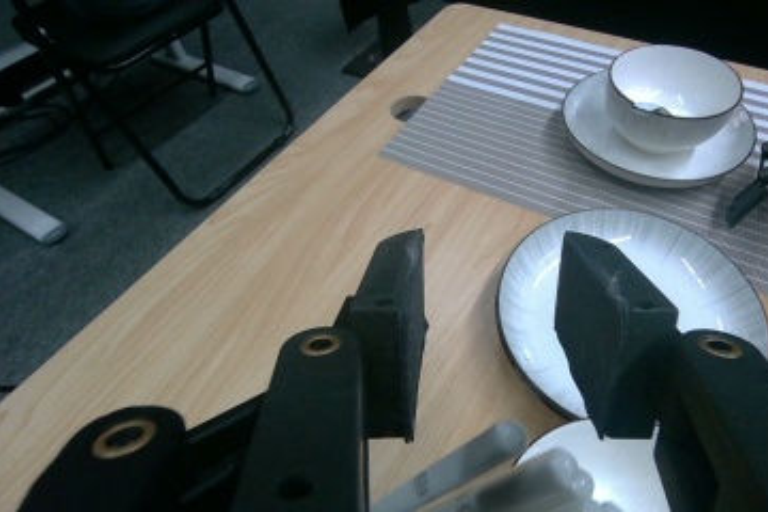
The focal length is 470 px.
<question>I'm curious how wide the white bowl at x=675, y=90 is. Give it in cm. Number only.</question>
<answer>11.5</answer>
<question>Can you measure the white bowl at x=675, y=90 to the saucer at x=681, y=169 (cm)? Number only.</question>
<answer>8.3</answer>
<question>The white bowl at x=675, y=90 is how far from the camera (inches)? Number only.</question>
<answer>17.8</answer>
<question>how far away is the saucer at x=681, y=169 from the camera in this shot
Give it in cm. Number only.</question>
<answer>43.5</answer>
